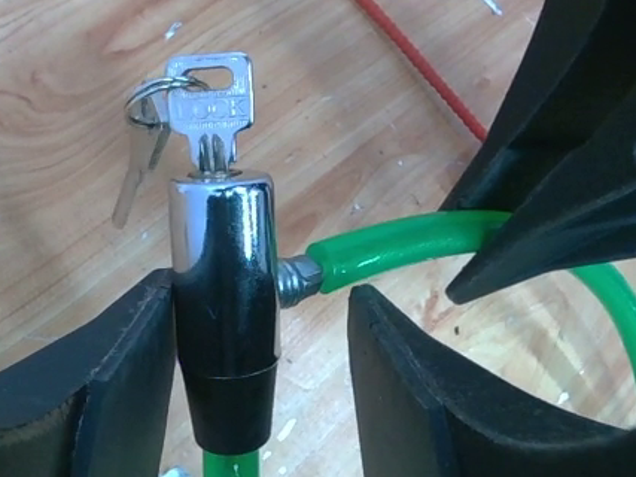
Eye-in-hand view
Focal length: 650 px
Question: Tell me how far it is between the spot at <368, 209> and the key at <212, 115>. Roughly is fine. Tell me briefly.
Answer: I get 5 inches.

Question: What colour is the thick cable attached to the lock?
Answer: Bright green

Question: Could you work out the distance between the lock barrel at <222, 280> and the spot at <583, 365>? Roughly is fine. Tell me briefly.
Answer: It's about 8 inches.

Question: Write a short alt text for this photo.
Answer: A cable lock with a key in it lies on a wooden surface between black gripper fingers.

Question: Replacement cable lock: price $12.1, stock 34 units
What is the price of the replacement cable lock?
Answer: $12.1

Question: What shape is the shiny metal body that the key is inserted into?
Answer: A cylinder

